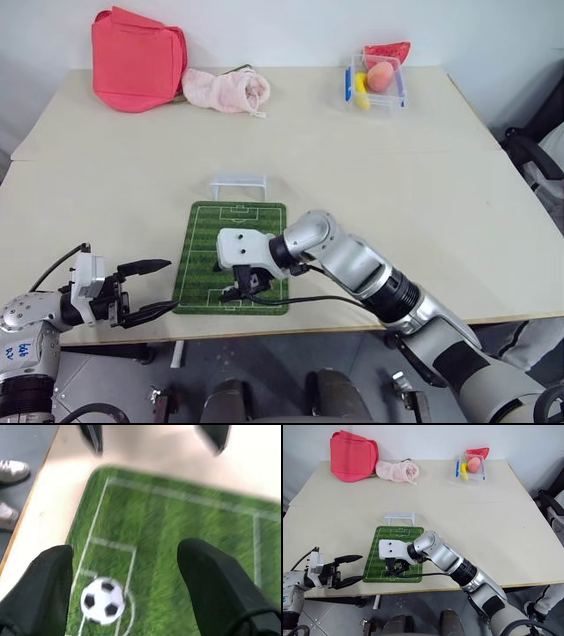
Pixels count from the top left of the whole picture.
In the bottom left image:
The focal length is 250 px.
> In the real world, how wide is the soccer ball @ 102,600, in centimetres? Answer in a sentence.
The soccer ball @ 102,600 measures 2.4 cm across.
